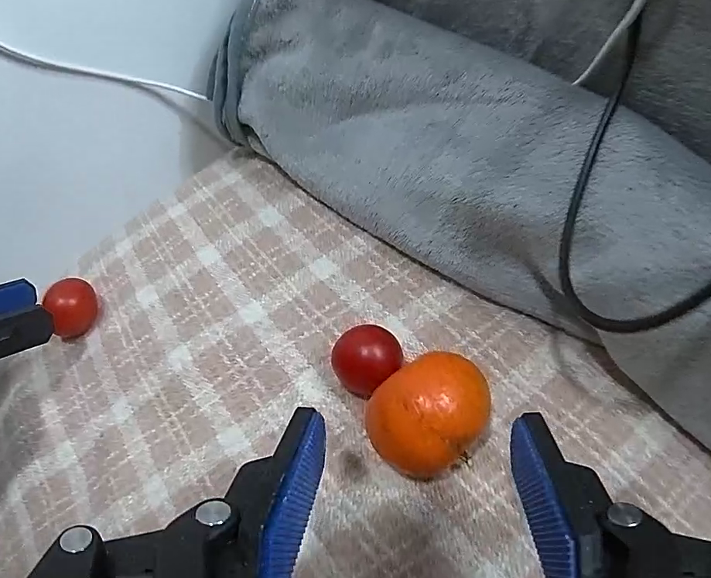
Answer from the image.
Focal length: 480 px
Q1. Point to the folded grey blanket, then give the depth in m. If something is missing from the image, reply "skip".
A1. column 564, row 162, 0.147 meters

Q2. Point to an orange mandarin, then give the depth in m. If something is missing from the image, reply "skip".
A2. column 428, row 414, 0.133 meters

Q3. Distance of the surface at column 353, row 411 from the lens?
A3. Around 0.171 meters.

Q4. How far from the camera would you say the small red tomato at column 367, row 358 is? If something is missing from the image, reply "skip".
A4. I'd say 0.162 meters.

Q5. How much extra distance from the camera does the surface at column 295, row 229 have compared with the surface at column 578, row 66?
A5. About 0.080 meters further away.

